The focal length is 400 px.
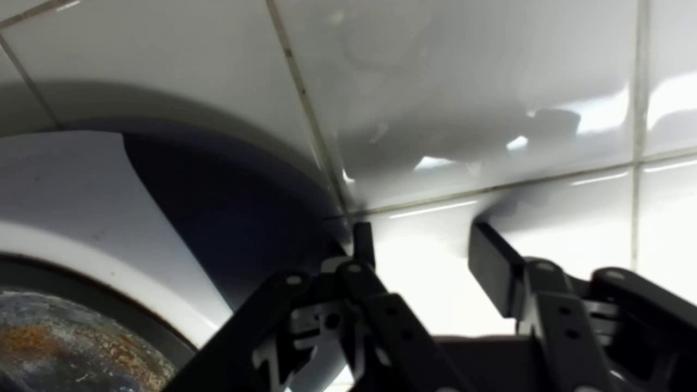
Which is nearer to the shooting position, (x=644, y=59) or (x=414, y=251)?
(x=644, y=59)

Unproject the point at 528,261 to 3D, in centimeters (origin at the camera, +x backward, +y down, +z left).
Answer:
(-13.1, 2.1, -5.8)

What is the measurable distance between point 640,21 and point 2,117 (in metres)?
0.249

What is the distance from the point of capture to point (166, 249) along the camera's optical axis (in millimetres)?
129

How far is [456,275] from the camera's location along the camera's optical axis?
0.182 m

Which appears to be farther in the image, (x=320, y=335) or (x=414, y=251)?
(x=414, y=251)

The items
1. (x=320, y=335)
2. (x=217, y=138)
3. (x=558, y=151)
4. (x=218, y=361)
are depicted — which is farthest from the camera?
(x=217, y=138)

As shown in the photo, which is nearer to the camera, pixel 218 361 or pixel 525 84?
pixel 218 361

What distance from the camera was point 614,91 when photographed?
132 millimetres

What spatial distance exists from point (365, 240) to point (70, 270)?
0.098 meters

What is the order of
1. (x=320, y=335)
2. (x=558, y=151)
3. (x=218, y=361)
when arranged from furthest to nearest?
(x=558, y=151)
(x=320, y=335)
(x=218, y=361)

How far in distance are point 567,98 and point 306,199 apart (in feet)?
0.349

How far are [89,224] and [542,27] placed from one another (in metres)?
0.155

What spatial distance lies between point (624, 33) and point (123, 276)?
174 millimetres

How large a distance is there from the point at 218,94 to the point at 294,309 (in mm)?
92

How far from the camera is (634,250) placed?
16.0 centimetres

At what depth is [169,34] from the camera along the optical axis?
0.483ft

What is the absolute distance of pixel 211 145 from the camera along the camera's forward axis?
0.552 feet

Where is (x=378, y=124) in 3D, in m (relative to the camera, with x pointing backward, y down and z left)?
(-0.151, -0.028, -0.011)

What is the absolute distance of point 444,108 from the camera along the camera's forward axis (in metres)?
0.144

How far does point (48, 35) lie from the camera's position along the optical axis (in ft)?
0.508

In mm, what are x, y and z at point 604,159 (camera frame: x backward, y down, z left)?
(-144, -14, -92)

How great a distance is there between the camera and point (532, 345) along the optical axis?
0.094 m
